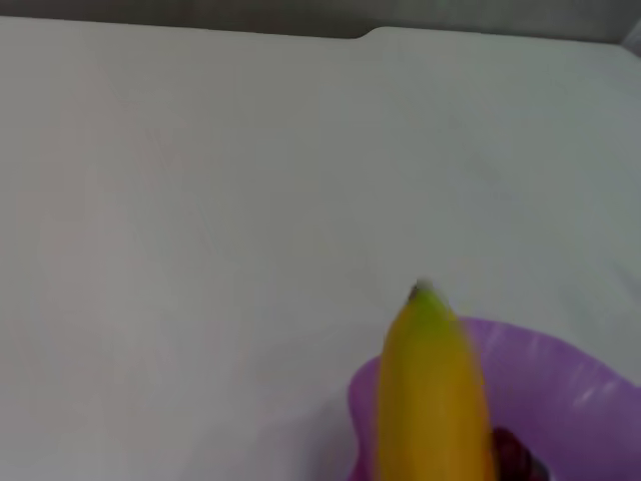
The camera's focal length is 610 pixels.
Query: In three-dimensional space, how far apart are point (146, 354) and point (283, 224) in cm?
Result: 11.4 centimeters
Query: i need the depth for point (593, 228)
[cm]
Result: 45.9 centimeters
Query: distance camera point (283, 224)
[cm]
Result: 34.9 centimeters
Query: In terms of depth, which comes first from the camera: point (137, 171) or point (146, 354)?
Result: point (146, 354)
